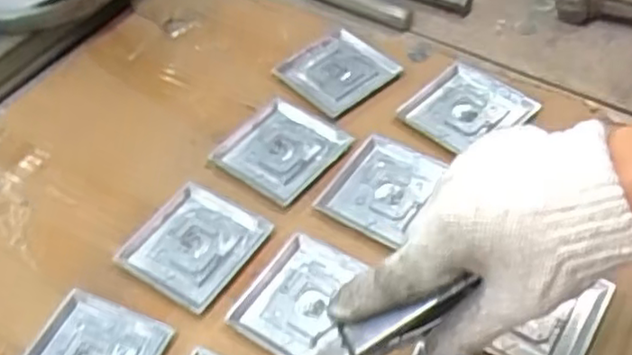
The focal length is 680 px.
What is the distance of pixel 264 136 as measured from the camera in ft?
1.95

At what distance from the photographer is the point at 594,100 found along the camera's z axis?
58.0 centimetres

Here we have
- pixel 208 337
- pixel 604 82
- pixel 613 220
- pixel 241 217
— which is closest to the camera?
pixel 613 220

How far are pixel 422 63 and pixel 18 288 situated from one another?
396 millimetres

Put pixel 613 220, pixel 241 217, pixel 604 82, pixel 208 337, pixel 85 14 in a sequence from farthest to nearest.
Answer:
pixel 85 14
pixel 604 82
pixel 241 217
pixel 208 337
pixel 613 220

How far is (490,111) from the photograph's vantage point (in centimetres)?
58.3

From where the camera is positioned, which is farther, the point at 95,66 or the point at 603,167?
the point at 95,66

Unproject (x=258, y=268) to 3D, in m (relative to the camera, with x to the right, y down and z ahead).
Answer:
(-0.043, 0.067, 0.505)

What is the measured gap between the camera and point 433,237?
337mm

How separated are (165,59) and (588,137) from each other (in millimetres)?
471

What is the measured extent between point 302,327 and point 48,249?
0.722 ft

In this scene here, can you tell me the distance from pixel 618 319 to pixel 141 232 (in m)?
0.35

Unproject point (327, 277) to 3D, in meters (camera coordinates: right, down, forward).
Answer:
(0.009, 0.072, 0.493)

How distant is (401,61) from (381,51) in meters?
0.03

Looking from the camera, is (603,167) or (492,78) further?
(492,78)

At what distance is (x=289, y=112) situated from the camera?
61.0 cm

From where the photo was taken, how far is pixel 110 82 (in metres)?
0.67

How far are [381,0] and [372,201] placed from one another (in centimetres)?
26.1

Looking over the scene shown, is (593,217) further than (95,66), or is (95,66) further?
(95,66)

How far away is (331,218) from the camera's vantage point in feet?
1.73

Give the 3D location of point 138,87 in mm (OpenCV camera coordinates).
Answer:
(-174, -88, 666)

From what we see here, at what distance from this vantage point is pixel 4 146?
62.0 cm

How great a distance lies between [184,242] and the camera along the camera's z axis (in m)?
0.53
